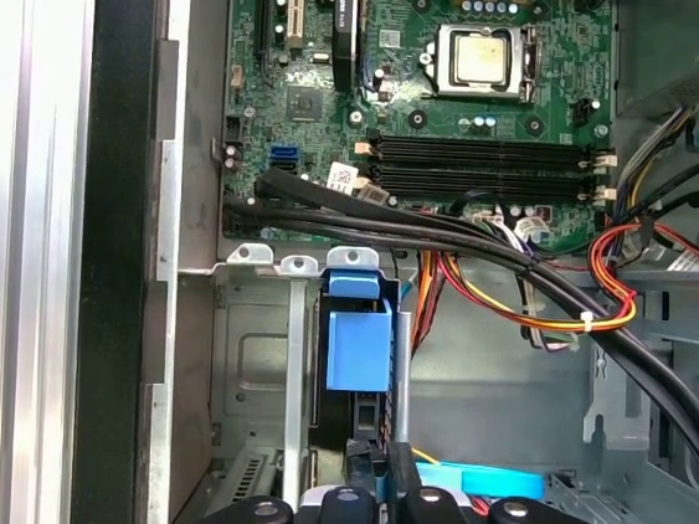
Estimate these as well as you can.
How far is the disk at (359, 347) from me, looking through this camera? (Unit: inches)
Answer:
6.5 inches.
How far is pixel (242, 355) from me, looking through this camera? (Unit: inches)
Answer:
12.4 inches.
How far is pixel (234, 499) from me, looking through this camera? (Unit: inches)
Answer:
9.5 inches.
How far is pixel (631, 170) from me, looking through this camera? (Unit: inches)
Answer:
12.1 inches.
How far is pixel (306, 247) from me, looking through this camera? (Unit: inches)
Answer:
12.1 inches.
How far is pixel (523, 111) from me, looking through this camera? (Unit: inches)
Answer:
12.4 inches.
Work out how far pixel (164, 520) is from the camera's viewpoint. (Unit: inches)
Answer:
6.0 inches.
